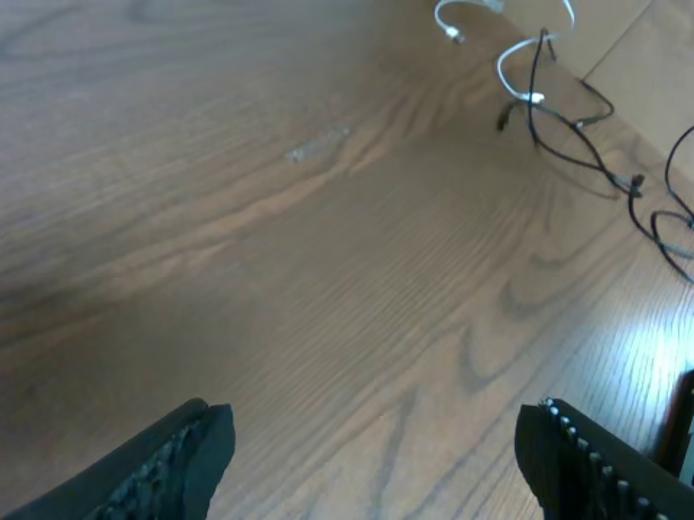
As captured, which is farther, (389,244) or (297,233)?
(389,244)

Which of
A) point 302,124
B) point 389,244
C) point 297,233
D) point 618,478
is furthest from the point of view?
point 302,124

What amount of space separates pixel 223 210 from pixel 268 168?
64 mm

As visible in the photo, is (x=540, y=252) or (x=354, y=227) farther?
(x=540, y=252)

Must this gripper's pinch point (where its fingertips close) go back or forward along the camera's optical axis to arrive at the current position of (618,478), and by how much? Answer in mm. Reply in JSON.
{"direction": "back", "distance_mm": 30}

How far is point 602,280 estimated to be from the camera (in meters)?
0.50

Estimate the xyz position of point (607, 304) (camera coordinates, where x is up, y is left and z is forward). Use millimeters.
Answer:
(-47, -280, 485)

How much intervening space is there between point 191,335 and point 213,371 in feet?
0.10

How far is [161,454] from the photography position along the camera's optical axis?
0.08 m

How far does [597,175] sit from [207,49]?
19.85 inches

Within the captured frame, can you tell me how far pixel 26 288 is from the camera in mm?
311

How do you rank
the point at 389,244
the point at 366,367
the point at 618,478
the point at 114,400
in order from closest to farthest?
the point at 618,478, the point at 114,400, the point at 366,367, the point at 389,244

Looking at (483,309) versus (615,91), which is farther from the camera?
(615,91)

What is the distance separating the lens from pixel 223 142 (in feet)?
1.40

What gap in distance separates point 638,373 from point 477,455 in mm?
218

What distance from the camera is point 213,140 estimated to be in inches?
16.69

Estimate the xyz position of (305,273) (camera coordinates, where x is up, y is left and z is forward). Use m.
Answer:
(-0.011, 0.033, 0.384)

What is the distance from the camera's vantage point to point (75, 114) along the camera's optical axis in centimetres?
39.2

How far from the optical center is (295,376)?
0.34m

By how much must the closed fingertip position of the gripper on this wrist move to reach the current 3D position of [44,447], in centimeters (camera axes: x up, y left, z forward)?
(-7.0, 17.4, 17.6)

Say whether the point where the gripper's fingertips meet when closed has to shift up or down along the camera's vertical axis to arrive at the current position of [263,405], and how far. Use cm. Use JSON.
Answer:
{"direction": "down", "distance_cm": 6.4}

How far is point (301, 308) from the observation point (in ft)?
1.20

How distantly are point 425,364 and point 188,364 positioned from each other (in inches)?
7.02

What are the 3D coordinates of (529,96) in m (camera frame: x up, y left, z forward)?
(0.235, -0.262, 0.654)

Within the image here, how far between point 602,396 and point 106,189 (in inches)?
18.00

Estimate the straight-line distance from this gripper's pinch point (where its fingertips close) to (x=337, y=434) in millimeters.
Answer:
246

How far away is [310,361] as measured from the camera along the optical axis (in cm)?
34.6
